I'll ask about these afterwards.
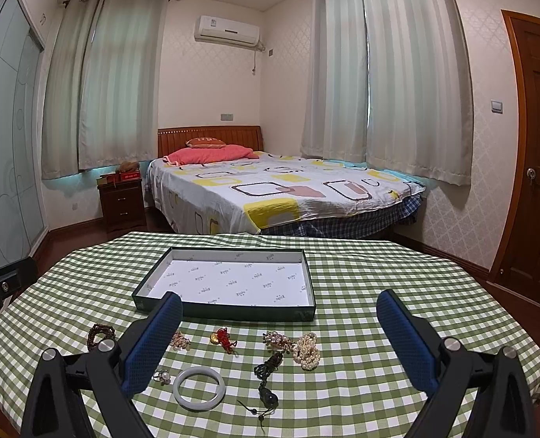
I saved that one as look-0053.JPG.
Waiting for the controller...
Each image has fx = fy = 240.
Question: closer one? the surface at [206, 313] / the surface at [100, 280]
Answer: The surface at [206, 313].

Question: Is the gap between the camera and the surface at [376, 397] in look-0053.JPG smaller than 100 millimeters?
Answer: Nope.

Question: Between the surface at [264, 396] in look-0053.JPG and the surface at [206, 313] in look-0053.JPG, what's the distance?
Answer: 185 millimeters.

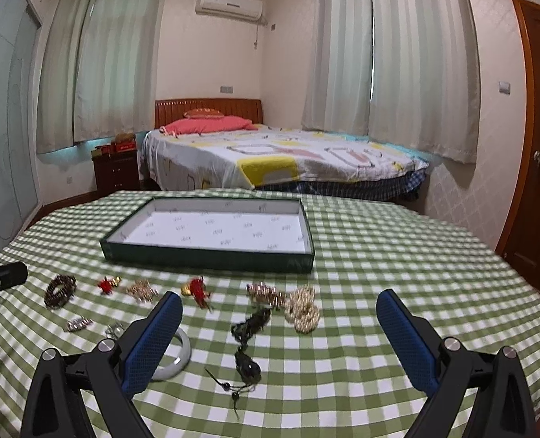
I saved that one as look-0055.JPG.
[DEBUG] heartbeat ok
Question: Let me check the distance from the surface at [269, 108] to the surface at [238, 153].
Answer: 2308 millimeters.

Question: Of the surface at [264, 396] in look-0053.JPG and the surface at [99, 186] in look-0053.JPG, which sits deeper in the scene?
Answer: The surface at [99, 186] in look-0053.JPG.

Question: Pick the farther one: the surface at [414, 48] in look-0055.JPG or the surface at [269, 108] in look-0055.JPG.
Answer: The surface at [269, 108] in look-0055.JPG.

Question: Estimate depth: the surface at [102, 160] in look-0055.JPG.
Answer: 1775 millimeters.

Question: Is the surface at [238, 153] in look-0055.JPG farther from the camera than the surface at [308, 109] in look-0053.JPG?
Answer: Nope.

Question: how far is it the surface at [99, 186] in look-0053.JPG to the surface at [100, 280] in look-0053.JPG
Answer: 1861 millimeters.

